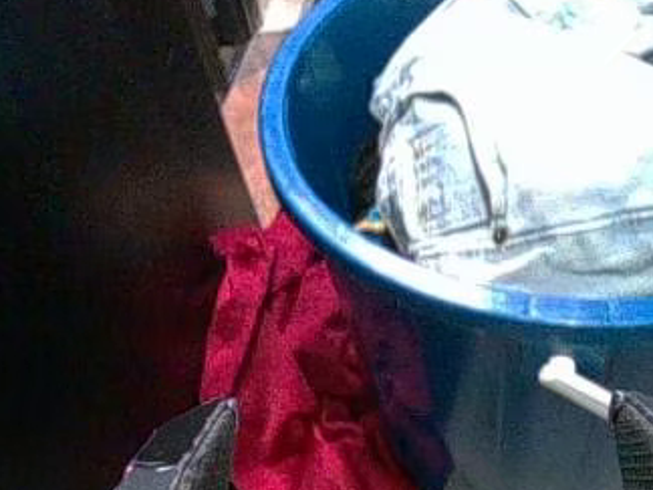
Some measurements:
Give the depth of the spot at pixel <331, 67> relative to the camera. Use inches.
I'd say 18.7 inches.
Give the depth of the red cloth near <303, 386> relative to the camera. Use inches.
I'd say 21.7 inches.
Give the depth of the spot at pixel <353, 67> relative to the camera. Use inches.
I'd say 19.4 inches.
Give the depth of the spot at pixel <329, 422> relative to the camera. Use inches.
I'd say 21.7 inches.
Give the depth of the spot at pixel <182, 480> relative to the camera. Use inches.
I'd say 3.4 inches.
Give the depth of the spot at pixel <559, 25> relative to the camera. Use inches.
I'd say 18.2 inches.
